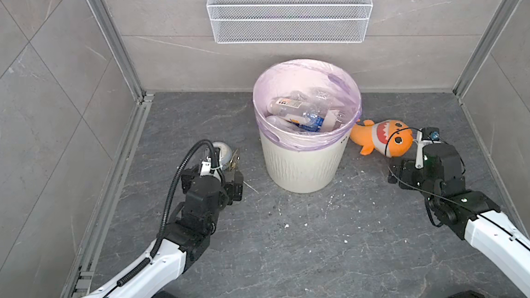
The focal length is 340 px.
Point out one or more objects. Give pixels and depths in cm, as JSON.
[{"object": "white wire mesh basket", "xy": [254, 15], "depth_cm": 95.2}, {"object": "pink bin liner bag", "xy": [300, 105], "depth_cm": 84.9}, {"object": "cream ribbed trash bin", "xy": [293, 169], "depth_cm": 86.4}]
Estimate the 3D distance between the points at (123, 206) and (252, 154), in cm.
39.8
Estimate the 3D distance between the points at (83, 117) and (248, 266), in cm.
60.9
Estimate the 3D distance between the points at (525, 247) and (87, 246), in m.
1.009
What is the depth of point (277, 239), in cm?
89.1
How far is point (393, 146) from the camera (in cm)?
98.7
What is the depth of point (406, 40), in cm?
109.6
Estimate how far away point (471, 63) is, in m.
1.155
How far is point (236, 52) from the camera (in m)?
1.132
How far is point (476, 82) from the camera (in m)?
1.199
